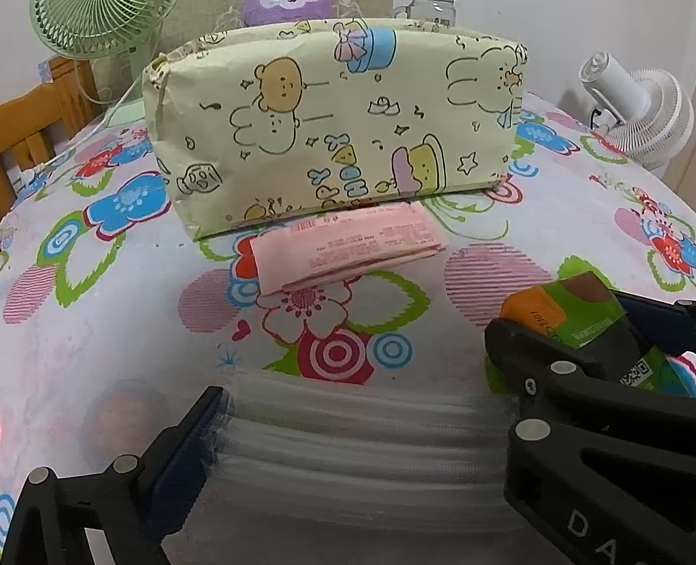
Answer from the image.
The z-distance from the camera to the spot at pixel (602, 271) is 16.0 cm.
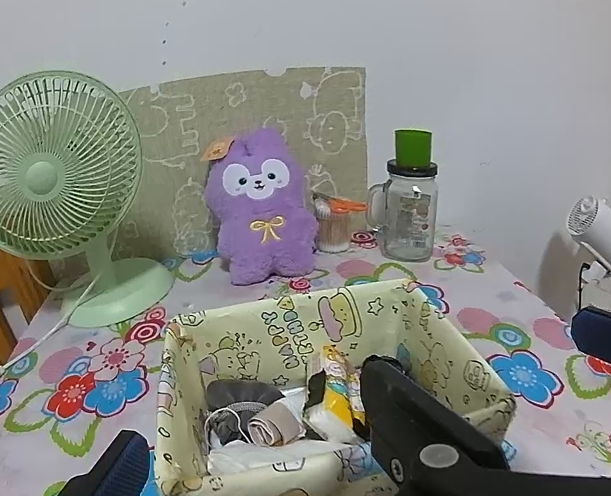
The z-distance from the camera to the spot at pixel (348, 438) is 23.7 cm.
